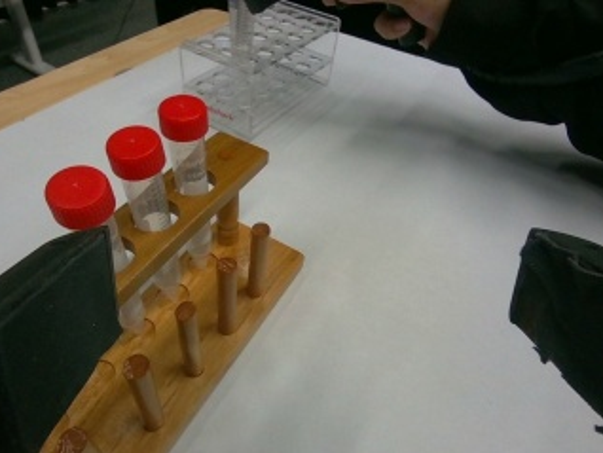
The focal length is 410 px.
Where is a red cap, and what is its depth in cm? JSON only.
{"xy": [80, 199], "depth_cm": 13.5}
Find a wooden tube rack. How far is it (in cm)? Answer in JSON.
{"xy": [103, 414], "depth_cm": 19.7}
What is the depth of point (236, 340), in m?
0.230
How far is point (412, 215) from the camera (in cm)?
33.3
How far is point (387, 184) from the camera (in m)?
0.358
